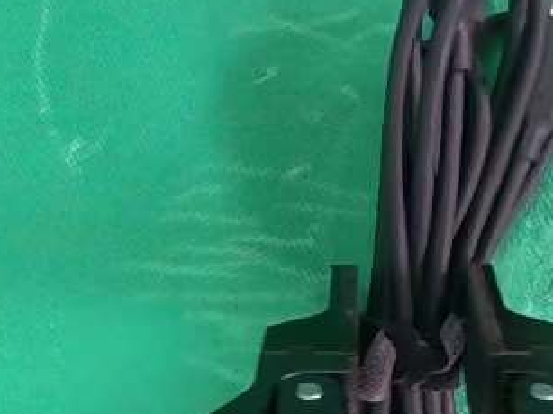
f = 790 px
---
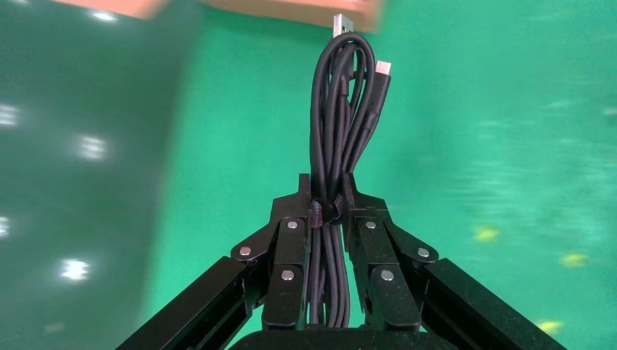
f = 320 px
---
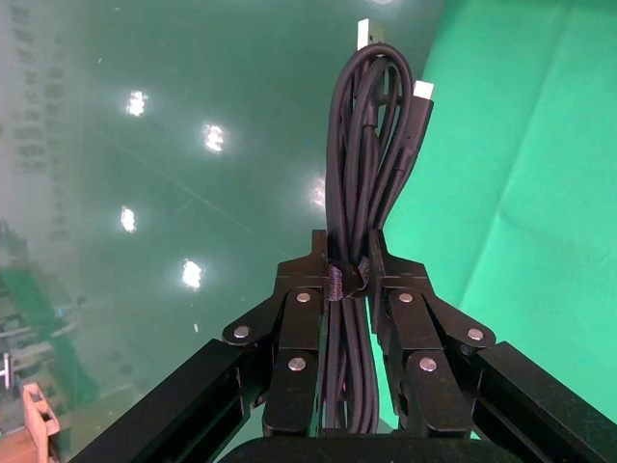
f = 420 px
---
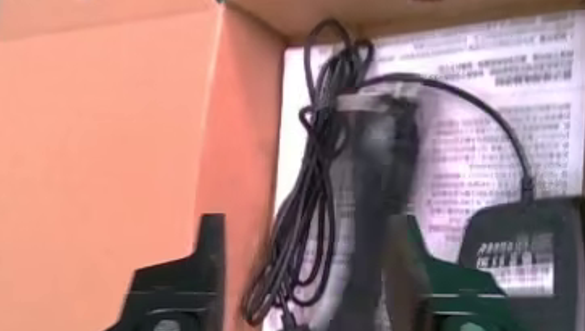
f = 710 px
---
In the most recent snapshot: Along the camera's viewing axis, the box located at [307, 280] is 32.2 centimeters out.
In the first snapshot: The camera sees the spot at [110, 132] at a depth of 18.4 centimeters.
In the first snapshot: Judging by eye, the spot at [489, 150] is 15.2 centimeters from the camera.
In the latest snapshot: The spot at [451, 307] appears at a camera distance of 12.7 centimeters.
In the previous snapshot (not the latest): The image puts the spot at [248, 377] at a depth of 10.4 centimeters.
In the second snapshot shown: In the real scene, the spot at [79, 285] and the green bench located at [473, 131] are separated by 52.1 centimeters, point to point.
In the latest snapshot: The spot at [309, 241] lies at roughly 32.7 centimeters from the camera.
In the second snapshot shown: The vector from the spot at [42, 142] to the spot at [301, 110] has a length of 37.8 centimeters.
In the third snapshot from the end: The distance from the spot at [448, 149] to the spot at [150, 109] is 32.0 centimeters.
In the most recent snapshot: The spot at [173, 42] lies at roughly 33.8 centimeters from the camera.
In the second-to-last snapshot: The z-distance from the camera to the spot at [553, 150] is 26.5 centimeters.
